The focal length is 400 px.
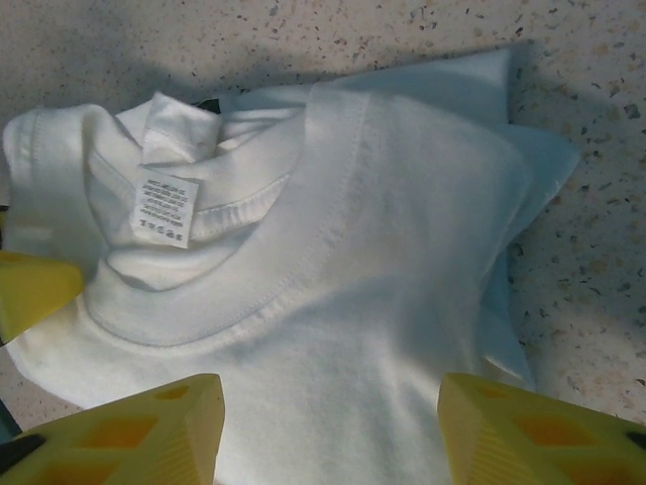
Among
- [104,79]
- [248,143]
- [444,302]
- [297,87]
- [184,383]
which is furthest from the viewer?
[104,79]

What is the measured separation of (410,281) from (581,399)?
66mm

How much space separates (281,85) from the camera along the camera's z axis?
0.604ft

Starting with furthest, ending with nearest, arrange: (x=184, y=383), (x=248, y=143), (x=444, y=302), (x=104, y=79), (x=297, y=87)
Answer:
1. (x=104, y=79)
2. (x=297, y=87)
3. (x=248, y=143)
4. (x=444, y=302)
5. (x=184, y=383)

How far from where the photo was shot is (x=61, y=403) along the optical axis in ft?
0.958

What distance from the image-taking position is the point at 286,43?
183 millimetres

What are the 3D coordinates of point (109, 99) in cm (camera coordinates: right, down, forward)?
(-14.1, -9.7, 25.8)

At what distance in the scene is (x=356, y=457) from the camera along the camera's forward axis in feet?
0.430

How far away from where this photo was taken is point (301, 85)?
17.5cm

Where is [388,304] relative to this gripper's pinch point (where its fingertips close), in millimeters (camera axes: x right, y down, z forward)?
(19, -16, 34)

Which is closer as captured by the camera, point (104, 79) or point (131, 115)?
point (131, 115)

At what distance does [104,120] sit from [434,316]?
177mm

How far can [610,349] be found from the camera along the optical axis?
0.393 feet

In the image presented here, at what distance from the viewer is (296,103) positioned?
0.165m

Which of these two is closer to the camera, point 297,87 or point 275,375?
point 275,375

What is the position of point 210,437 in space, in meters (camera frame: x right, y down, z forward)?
(-0.025, 0.042, 0.086)

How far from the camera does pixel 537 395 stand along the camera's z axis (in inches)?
3.02

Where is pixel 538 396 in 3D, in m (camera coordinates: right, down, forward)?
(0.042, 0.029, 0.076)

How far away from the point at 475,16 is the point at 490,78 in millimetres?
27

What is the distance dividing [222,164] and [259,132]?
19 millimetres

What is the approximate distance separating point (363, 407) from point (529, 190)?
0.285 ft

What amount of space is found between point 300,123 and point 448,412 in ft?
0.357

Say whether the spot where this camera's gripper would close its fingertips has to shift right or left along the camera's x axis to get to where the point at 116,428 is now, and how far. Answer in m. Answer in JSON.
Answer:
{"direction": "left", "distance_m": 0.040}

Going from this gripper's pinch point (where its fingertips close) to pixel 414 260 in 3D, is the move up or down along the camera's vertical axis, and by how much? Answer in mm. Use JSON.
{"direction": "up", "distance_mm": 30}

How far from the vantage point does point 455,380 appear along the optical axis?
3.34 inches

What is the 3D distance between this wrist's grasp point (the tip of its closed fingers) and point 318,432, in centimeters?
5.1
